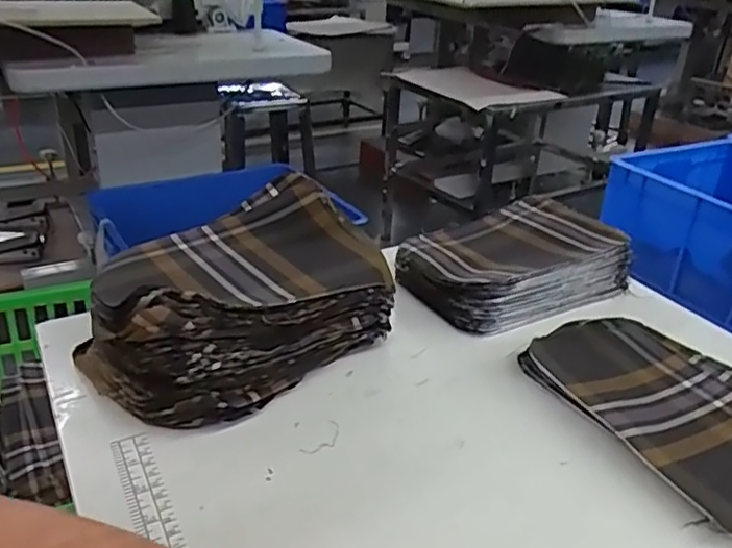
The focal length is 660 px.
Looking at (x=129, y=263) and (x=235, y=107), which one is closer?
(x=129, y=263)

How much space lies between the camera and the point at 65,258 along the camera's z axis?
6.161ft

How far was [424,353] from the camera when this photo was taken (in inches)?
21.43

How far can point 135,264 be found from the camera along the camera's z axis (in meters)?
0.49

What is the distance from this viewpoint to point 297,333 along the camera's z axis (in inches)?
18.12

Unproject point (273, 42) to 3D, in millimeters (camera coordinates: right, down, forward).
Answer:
(-273, -686, 1965)

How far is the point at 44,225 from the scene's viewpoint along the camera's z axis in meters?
2.23

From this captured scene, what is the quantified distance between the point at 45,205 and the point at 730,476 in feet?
7.83

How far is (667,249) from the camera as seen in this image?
119.5cm

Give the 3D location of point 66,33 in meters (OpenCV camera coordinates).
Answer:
(-0.605, -0.485, 1.340)

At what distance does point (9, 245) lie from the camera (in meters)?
2.04

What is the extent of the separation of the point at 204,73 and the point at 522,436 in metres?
1.45

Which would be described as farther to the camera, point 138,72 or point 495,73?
point 495,73

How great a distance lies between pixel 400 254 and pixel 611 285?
0.663 ft

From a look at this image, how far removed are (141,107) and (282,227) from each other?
128.7cm

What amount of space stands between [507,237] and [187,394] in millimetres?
369

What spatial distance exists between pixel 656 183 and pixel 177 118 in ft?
4.05

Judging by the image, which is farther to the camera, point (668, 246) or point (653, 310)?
point (668, 246)

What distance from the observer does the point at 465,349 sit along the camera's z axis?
55.4 cm

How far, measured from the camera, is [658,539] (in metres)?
0.39

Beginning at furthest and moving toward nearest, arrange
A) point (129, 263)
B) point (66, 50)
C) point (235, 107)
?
point (235, 107) → point (66, 50) → point (129, 263)

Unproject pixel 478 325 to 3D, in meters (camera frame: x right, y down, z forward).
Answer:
(0.094, 0.043, 0.559)

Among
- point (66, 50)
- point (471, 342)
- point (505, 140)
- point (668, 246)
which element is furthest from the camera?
point (505, 140)
